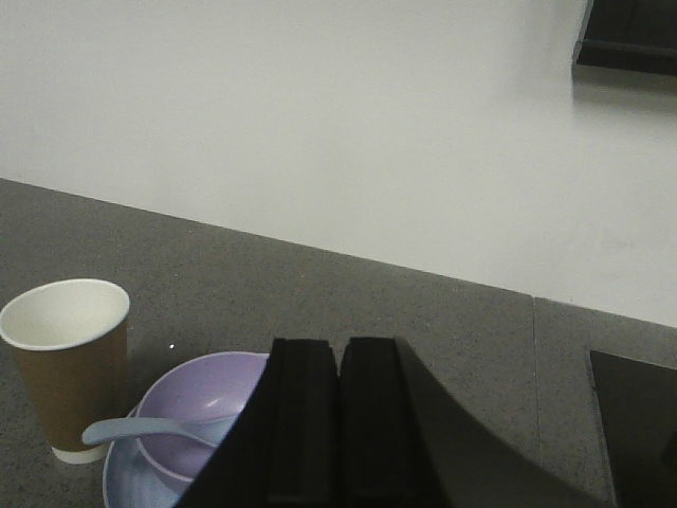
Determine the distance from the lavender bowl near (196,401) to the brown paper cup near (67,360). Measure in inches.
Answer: 4.9
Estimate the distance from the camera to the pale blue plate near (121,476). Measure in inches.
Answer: 15.7
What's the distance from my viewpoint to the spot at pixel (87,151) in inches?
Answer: 33.2
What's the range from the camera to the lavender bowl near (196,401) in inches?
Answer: 18.0
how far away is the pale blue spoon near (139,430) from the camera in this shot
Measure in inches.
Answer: 14.7
